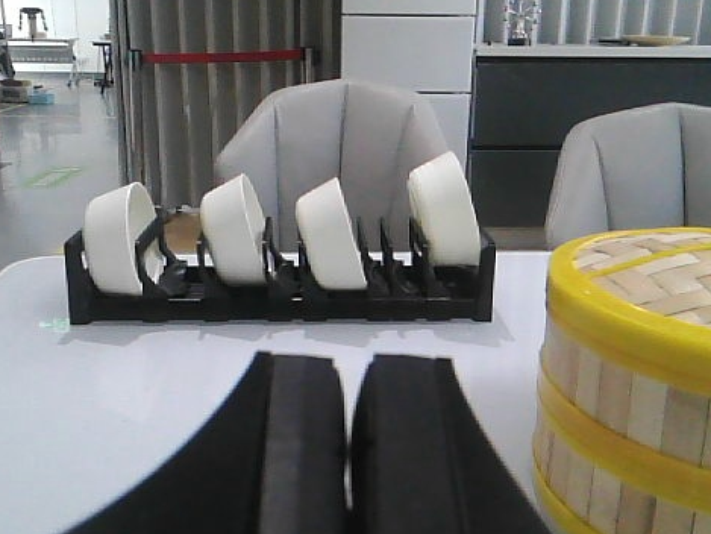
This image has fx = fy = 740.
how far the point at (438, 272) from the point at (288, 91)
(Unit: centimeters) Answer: 86.4 centimeters
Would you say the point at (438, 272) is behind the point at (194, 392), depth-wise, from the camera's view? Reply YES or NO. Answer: YES
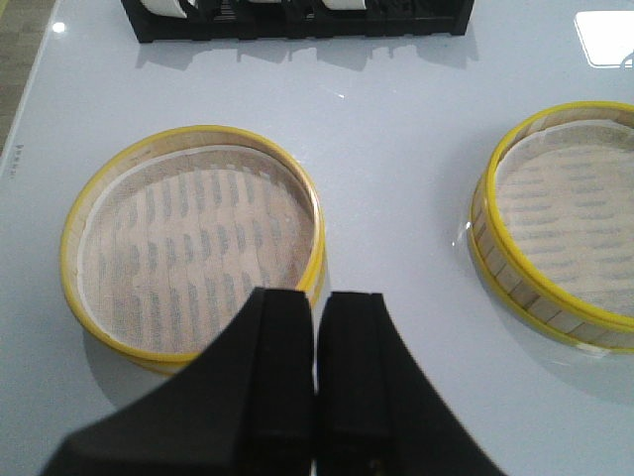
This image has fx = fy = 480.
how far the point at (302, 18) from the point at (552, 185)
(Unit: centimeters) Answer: 33.9 centimeters
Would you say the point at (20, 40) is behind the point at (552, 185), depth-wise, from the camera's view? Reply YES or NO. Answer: YES
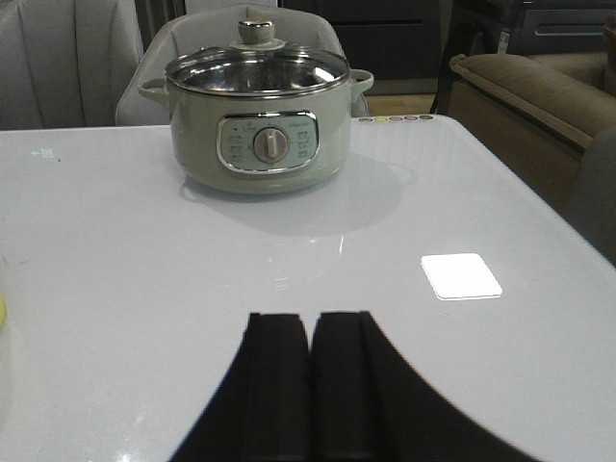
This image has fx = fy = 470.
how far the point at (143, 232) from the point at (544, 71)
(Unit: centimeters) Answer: 122.1 centimeters
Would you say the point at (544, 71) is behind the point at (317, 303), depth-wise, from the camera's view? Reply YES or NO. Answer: YES
